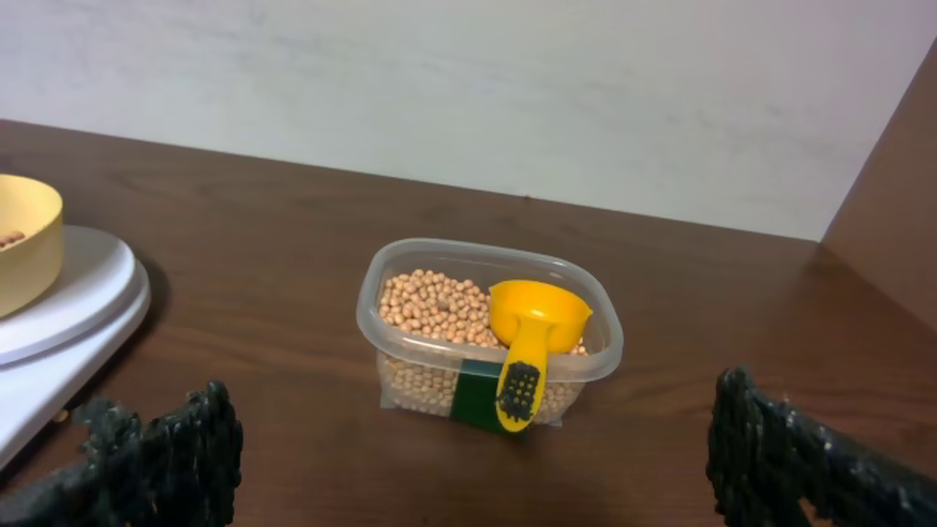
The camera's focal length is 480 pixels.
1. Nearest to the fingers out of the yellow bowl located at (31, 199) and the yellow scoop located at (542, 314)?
Should be the yellow scoop.
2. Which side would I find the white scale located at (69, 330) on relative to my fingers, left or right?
Confirmed: left.
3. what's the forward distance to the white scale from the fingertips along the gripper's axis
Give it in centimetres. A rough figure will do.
Looks like 15 cm.
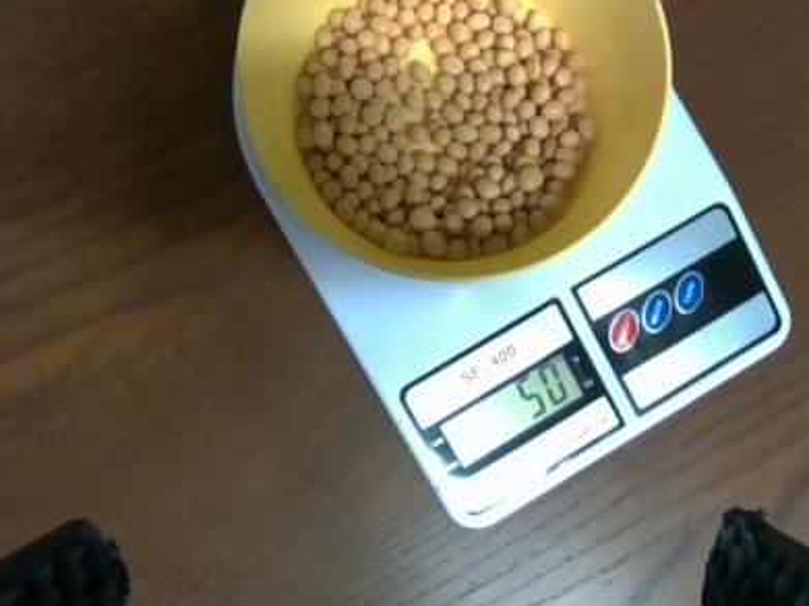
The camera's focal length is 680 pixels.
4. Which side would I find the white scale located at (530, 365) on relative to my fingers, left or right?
Confirmed: right.
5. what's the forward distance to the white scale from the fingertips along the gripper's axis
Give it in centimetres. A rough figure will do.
Looks like 14 cm.
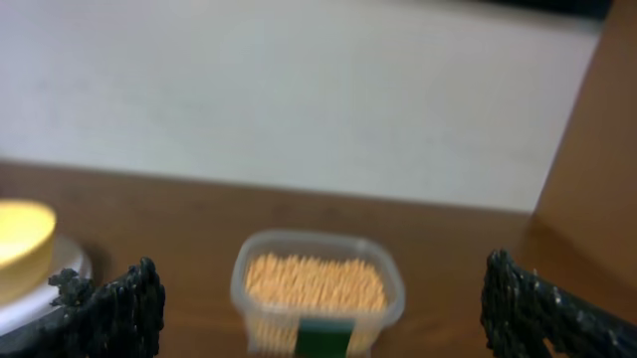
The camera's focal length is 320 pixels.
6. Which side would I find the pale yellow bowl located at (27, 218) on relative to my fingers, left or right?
Confirmed: left.
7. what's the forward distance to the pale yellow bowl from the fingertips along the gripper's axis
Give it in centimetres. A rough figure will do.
Looks like 20 cm.
